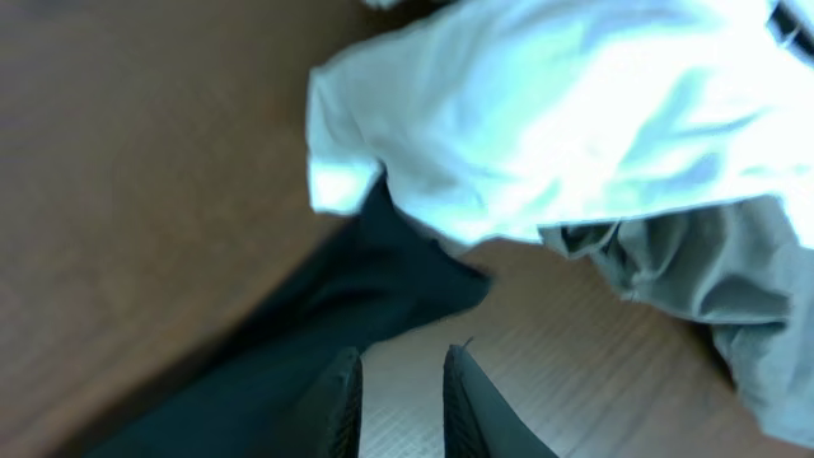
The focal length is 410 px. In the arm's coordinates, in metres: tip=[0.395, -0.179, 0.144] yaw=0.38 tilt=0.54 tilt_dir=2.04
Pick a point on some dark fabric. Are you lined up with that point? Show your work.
Dark fabric: pixel (379, 284)
Where the gripper would land: (418, 313)
Gap right in the image ≈ -0.023 m
Gap up in the image ≈ 0.017 m
Image right, in the arm's axes = (cos(yaw), sin(yaw)) = (cos(0.38), sin(0.38)) = (0.929, 0.371)
Image up, in the arm's axes = (-sin(yaw), cos(yaw)) = (-0.371, 0.929)
Move = gap right · image right + gap up · image up = -0.023 · (0.929, 0.371) + 0.017 · (-0.371, 0.929) = (-0.028, 0.007) m
Goal = tip + move = (0.395, -0.179) + (-0.028, 0.007) = (0.367, -0.172) m
Distance to move = √((-0.028)² + 0.007²) = 0.029 m
Lined up (within 0.02 m)? 0.029 ≥ 0.02, so no
